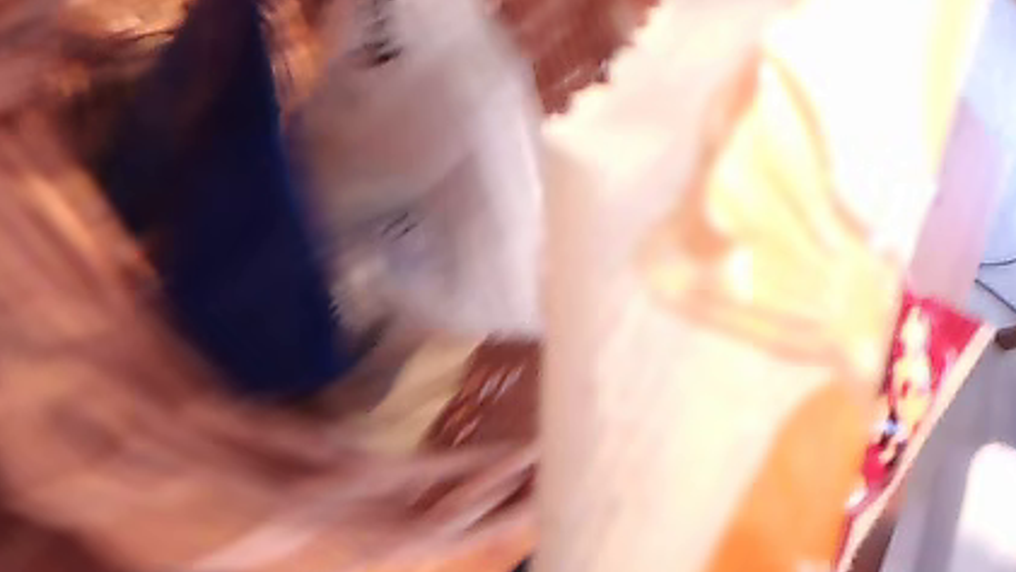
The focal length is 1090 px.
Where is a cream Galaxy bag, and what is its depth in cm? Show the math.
Location: (739, 189)
Opposite edges: (546, 184), (900, 280)
Span in the image = sqrt((900 - 546)**2 + (280 - 184)**2) = 367 px
Physical span ~ 2.6 cm
Depth = focal length * physical span / span in the image = 1090 * 2.6 / 367 = 7.7 cm
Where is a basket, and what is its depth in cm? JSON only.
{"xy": [97, 406], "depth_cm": 18.8}
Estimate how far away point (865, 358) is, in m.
0.077
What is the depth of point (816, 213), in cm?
7.5
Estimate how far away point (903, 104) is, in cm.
7.7
